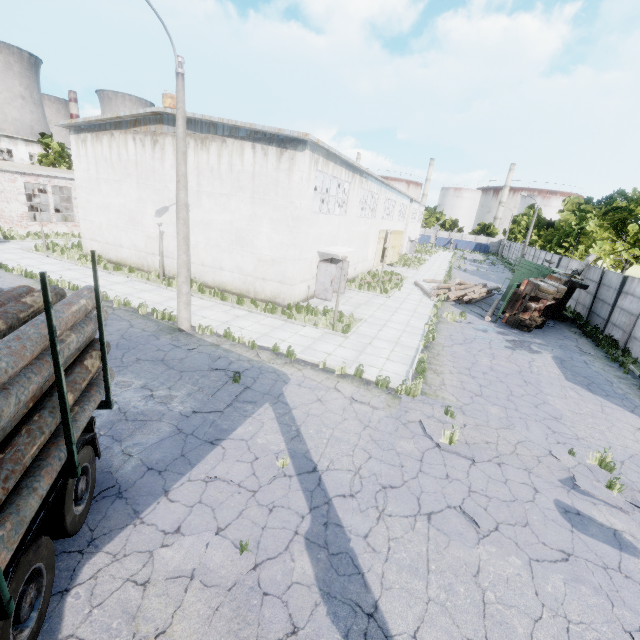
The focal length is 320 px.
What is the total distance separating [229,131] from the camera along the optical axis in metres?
15.7

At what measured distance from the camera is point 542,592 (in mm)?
4973

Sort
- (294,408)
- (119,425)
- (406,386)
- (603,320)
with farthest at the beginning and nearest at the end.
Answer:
(603,320) → (406,386) → (294,408) → (119,425)

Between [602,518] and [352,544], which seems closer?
[352,544]

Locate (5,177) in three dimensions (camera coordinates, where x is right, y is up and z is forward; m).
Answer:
(-25.14, 11.39, 25.58)

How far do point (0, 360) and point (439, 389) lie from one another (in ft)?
34.8

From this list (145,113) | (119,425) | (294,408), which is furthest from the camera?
(145,113)

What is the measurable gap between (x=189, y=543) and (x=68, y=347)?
11.4ft

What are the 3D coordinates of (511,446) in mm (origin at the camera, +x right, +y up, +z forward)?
(4965, -3280, 8297)

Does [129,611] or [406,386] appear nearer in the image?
[129,611]

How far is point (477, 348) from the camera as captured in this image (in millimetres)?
14820

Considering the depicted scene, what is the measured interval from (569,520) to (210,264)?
1779 centimetres

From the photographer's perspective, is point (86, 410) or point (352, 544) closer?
point (86, 410)

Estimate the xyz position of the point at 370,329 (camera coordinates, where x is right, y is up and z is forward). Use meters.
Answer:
(2.44, -0.46, 15.48)

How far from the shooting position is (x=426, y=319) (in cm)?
1825

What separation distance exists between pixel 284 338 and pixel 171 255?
1063 cm

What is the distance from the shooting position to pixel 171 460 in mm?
6508

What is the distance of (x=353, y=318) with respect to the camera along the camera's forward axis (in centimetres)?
1634

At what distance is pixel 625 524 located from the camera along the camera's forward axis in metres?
6.40

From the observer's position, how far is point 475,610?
15.2ft

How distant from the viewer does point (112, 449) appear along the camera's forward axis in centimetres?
659

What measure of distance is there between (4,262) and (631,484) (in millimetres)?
28868

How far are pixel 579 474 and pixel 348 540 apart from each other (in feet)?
20.1
